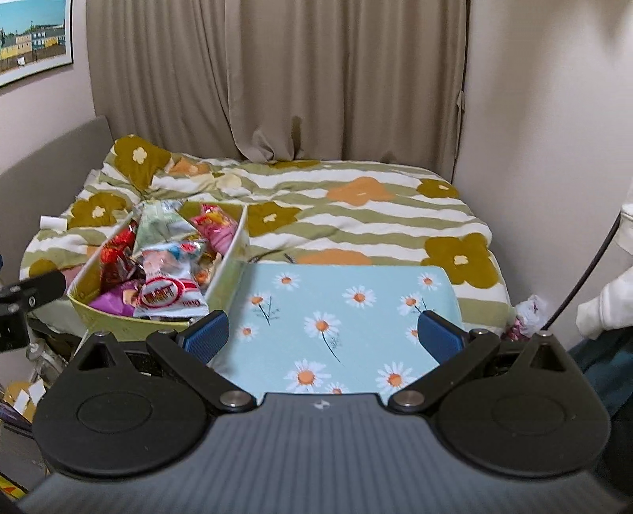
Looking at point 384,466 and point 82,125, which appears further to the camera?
point 82,125

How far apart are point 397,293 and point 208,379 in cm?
52.0

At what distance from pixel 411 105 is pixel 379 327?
4.408 ft

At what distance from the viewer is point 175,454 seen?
1.44 inches

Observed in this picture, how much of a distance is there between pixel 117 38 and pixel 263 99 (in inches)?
40.54

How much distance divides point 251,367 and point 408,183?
1.123 m

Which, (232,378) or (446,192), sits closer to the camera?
(232,378)

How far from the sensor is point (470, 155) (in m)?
1.346

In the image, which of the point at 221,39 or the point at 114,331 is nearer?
the point at 114,331

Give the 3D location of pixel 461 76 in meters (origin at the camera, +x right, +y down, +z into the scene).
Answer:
(0.753, -0.898, 1.251)

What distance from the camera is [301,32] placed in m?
1.158

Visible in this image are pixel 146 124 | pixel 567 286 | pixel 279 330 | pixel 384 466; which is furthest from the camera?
pixel 146 124

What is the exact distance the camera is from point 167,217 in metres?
0.415

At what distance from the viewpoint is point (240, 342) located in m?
0.454

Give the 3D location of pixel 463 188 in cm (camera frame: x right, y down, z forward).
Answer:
(78.0, -31.0, 145.7)

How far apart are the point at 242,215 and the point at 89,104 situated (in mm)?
1677

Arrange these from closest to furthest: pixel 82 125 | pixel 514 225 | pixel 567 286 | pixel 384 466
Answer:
pixel 384 466 < pixel 567 286 < pixel 514 225 < pixel 82 125

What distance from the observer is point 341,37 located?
122.3 cm

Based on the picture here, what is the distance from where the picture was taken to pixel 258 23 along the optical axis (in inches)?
44.53

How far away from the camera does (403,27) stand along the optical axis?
1.140 meters

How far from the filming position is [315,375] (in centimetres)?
41.0

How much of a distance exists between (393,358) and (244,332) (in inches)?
9.81

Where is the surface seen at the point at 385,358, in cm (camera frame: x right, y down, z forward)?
(10.2, 18.0, 43.3)
